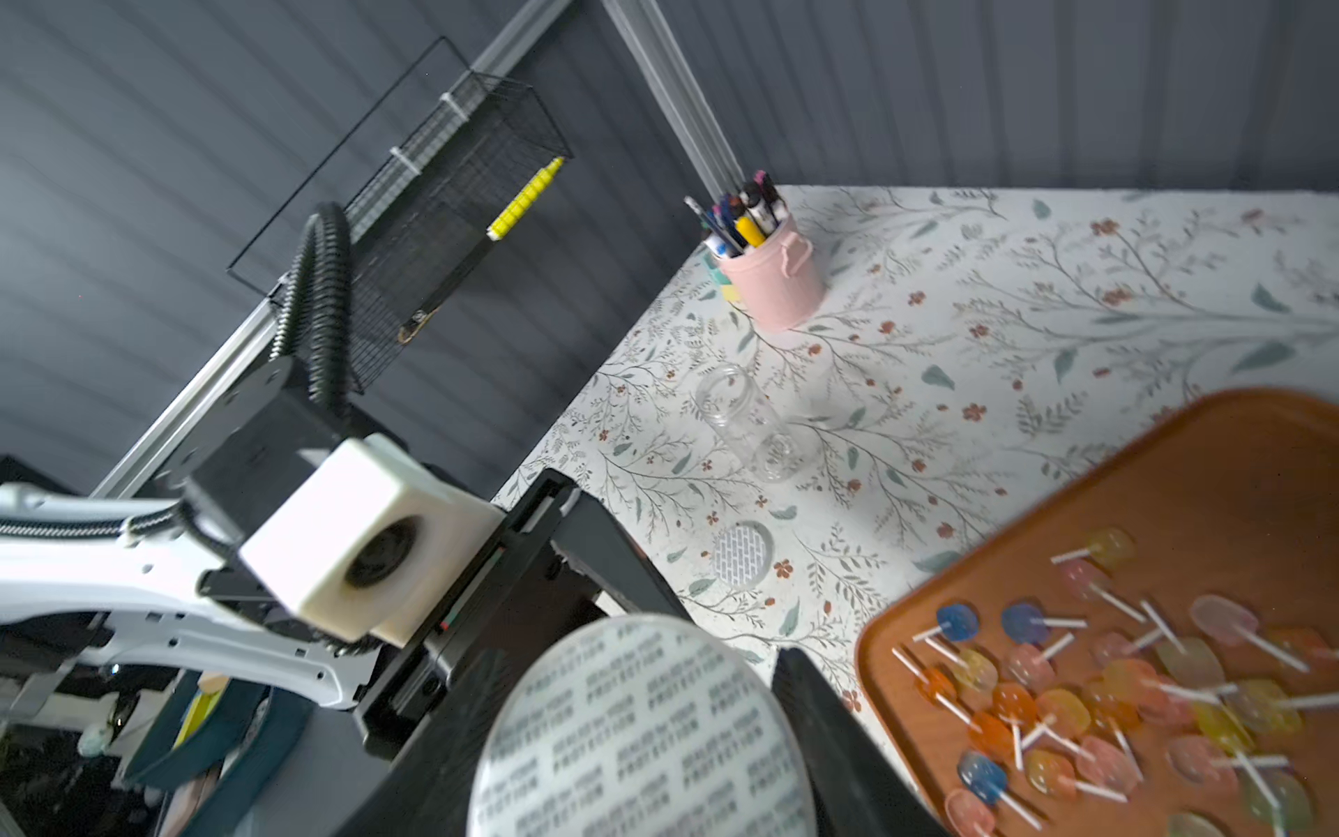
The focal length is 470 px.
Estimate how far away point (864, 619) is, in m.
0.36
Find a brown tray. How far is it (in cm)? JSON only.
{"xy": [1192, 475], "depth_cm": 28.9}
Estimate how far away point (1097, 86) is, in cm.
38.3
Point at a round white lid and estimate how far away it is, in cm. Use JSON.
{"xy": [639, 739], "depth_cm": 7.0}
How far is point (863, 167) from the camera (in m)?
0.62
